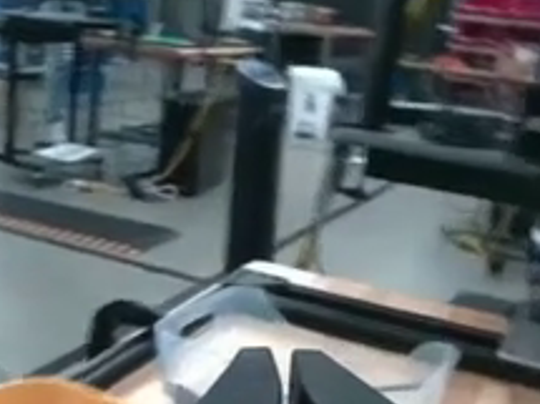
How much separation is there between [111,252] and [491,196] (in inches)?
105.64

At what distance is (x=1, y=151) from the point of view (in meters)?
4.717

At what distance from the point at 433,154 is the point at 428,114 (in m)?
0.172

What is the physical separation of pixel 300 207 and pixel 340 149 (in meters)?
3.144

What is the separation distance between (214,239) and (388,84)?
277.1 centimetres

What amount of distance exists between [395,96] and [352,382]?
4.256 feet

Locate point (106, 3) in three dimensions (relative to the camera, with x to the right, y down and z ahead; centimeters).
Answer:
(-91.5, -109.9, 452.2)

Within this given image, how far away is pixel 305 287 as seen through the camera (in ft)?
2.985

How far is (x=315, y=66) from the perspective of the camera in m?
6.150

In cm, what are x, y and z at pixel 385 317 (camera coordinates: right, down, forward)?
(11.9, 12.1, 85.6)

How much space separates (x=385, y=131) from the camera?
1244 mm

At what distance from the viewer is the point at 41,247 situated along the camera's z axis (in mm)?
3539

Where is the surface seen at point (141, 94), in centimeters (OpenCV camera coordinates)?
(-88.2, -73.0, 553.5)

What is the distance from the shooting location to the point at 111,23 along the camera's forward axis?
15.020 feet

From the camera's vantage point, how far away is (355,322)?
828 millimetres

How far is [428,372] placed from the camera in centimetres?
74.1

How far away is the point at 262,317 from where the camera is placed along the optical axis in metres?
0.830

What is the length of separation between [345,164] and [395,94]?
183mm
